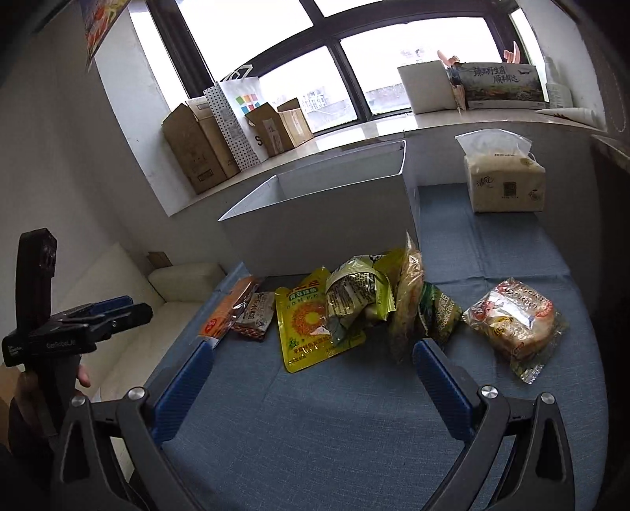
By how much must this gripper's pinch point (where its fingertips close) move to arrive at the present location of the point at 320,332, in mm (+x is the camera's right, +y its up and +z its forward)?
(9, -27, 121)

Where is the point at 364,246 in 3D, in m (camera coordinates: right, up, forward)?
(0.067, 0.032, 0.296)

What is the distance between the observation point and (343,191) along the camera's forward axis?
25.7 cm

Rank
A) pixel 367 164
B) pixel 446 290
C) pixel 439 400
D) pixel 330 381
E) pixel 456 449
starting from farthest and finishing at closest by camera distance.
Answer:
pixel 367 164
pixel 446 290
pixel 330 381
pixel 456 449
pixel 439 400

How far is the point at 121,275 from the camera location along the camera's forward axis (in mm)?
1007

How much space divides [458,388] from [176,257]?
1.22m

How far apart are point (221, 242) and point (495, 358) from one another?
2.824ft

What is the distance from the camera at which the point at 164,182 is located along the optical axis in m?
0.84

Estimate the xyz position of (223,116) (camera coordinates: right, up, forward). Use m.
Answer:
(-0.339, 0.605, 0.750)

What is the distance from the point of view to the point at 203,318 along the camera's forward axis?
0.38 meters

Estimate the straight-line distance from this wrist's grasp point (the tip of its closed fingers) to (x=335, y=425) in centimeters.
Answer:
10.3

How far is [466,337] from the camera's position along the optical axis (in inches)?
7.18

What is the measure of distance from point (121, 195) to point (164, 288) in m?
0.56

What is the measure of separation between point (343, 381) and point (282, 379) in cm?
6.6

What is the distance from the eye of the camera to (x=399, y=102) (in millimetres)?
775

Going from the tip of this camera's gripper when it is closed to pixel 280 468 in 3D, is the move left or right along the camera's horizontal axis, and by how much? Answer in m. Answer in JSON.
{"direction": "left", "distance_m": 0.026}

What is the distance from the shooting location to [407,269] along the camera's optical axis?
0.605ft

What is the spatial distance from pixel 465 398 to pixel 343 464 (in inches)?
5.31

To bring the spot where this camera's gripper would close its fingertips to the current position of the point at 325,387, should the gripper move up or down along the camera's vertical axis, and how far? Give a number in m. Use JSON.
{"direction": "down", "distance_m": 0.071}

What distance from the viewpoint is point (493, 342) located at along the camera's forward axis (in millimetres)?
158

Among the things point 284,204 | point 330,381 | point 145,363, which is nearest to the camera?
point 330,381

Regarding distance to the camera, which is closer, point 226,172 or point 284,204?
point 284,204

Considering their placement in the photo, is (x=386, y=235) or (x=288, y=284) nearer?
(x=386, y=235)

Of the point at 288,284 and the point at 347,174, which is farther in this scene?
the point at 347,174

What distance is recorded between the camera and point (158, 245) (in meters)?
1.06

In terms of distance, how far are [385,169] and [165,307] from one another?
1222mm

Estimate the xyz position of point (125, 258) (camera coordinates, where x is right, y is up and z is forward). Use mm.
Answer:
(-1014, 75, 1040)
